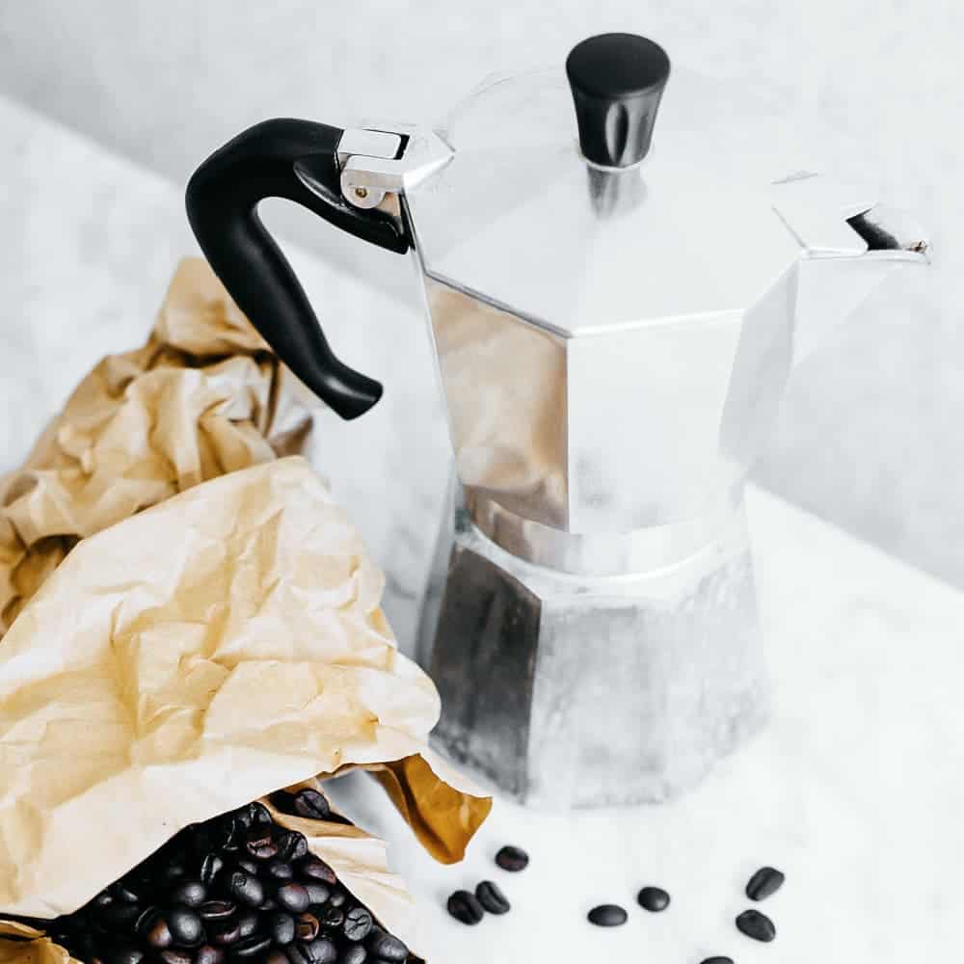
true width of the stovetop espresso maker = 17 cm
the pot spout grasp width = 4 cm
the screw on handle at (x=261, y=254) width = 4 cm
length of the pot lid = 10 cm
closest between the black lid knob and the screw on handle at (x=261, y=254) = The black lid knob
